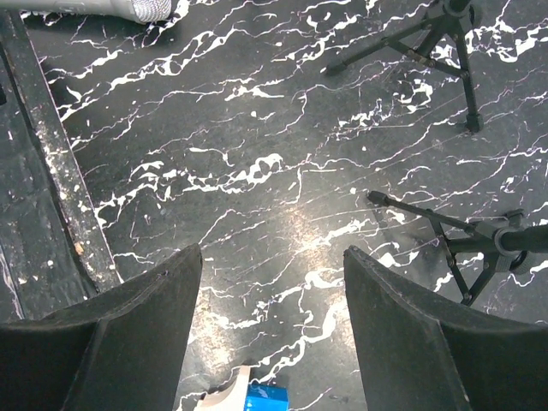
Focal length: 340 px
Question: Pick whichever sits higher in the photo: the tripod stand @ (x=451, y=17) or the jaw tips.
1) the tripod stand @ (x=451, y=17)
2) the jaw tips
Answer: 1

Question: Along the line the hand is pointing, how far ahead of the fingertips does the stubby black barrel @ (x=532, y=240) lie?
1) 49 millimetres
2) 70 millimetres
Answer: 1

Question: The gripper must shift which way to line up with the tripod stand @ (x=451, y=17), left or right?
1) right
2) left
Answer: 1

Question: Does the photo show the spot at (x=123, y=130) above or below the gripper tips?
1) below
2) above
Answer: 2

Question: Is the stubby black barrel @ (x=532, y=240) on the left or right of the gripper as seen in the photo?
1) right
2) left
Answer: 1

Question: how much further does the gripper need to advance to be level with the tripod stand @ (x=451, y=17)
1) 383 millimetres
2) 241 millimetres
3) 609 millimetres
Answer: 2

